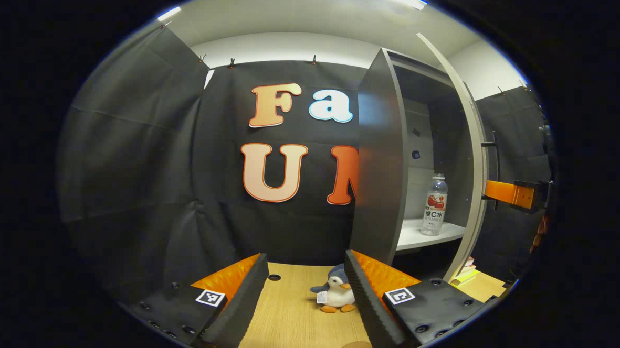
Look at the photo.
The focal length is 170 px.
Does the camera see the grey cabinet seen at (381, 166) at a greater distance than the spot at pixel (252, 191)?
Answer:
No.
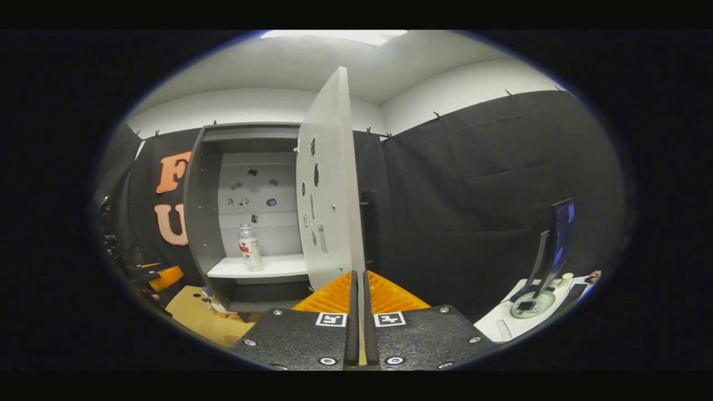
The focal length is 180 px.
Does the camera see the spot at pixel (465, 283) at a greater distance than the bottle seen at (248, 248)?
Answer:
Yes.
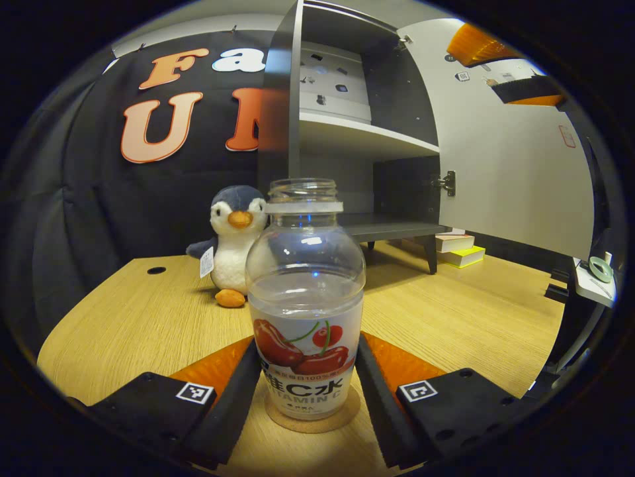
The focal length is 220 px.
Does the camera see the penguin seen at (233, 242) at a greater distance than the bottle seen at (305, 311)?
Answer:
Yes.
